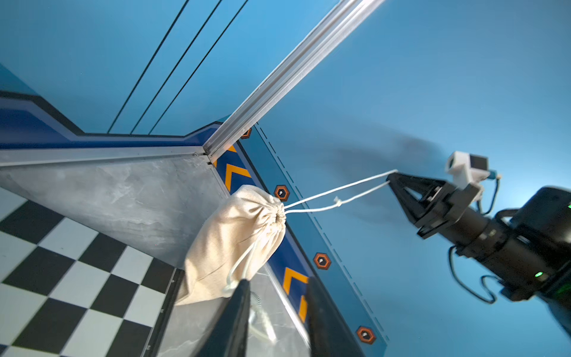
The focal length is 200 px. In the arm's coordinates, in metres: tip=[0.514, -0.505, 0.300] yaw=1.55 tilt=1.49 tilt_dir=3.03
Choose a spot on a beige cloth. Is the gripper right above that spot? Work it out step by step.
Beige cloth: at (248, 218)
Where the gripper would land: (279, 288)
Offset right in the image ≈ 0.053 m (as if seen from straight overhead; perspective puts the point's pixel left of the landing spot)
Offset up in the image ≈ 0.151 m
Image right, in the arm's axes = (cos(yaw), sin(yaw)) = (cos(1.55), sin(1.55)) = (0.021, 1.000)
Image up, in the arm's axes = (-sin(yaw), cos(yaw)) = (-1.000, 0.021)
Move = offset right · image right + offset up · image up = 0.053 · (0.021, 1.000) + 0.151 · (-1.000, 0.021) = (-0.150, 0.056) m
Goal = tip + move = (0.514, -0.505) + (-0.150, 0.056) = (0.364, -0.449) m
Distance to move = √((-0.150)² + 0.056²) = 0.160 m
Lined up (within 0.02 m)? 0.160 ≥ 0.02, so no
